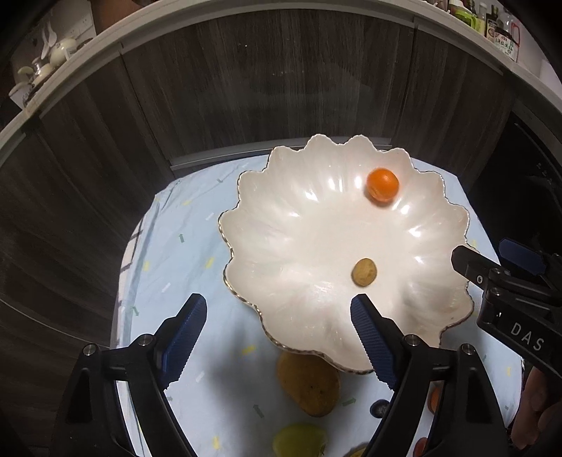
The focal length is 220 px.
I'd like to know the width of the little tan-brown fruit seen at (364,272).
Side to side, the width of the little tan-brown fruit seen at (364,272) is about 3.0 centimeters.
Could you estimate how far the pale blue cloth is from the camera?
In camera coordinates, the pale blue cloth has a depth of 26.3 centimeters.
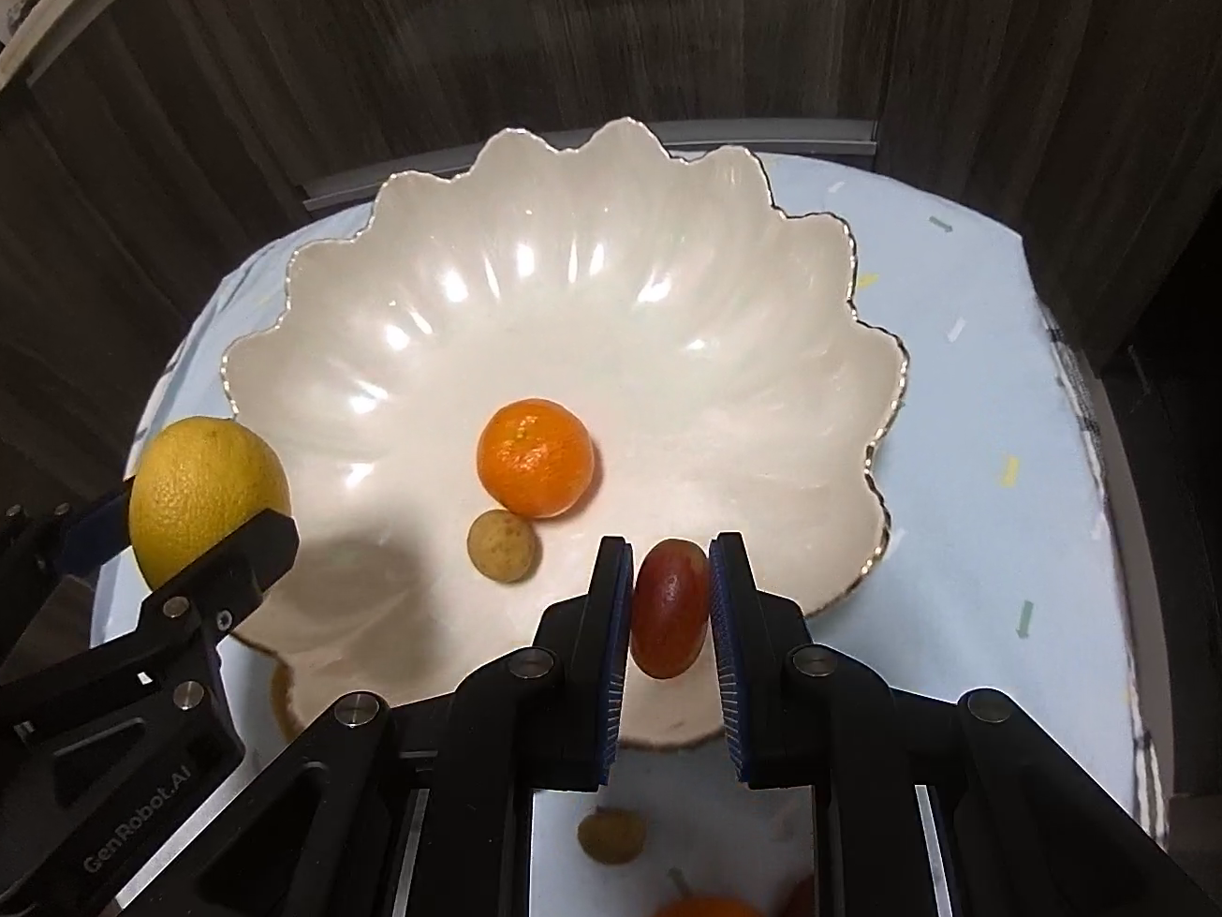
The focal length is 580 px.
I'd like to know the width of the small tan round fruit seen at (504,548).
Side to side, the width of the small tan round fruit seen at (504,548) is about 2.9 centimeters.
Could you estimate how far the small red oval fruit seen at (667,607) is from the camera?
In camera coordinates, the small red oval fruit seen at (667,607) has a depth of 11.0 centimeters.
